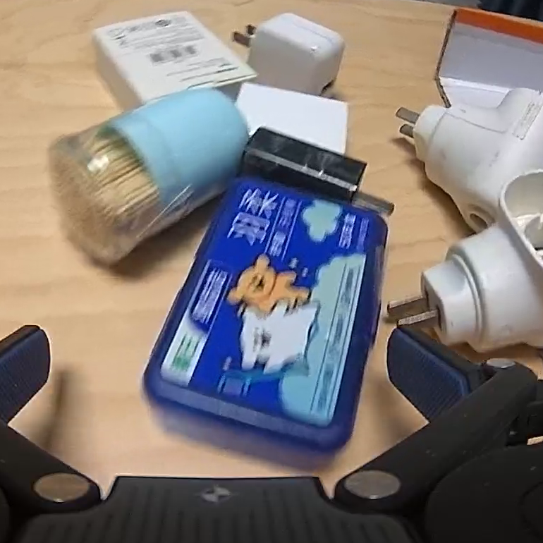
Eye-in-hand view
Would you say the blue dental floss pick box at 266,338 is narrower than 7 cm?
(a) Yes
(b) No
a
To get to the light blue cap at 188,137, what vertical direction in the photo does the blue dental floss pick box at 266,338 need to move in?
(a) down
(b) up
b
Does the light blue cap at 188,137 have to move left or right to be centred horizontally in the picture?
(a) right
(b) left
a
